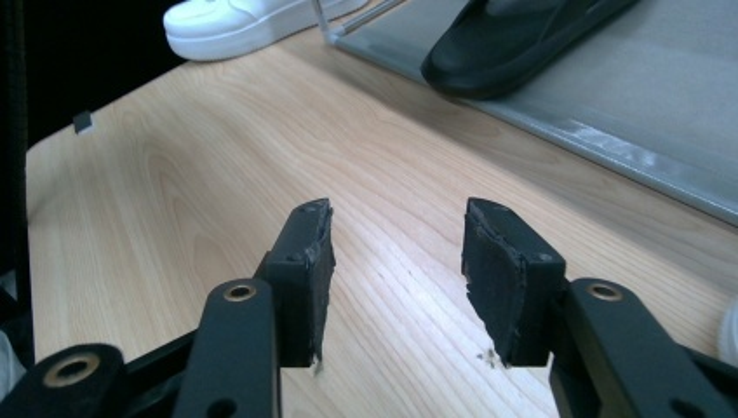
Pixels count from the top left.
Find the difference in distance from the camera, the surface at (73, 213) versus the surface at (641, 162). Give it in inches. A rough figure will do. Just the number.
5
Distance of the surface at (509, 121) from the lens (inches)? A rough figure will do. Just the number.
11
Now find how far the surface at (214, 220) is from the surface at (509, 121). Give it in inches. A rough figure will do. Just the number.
10
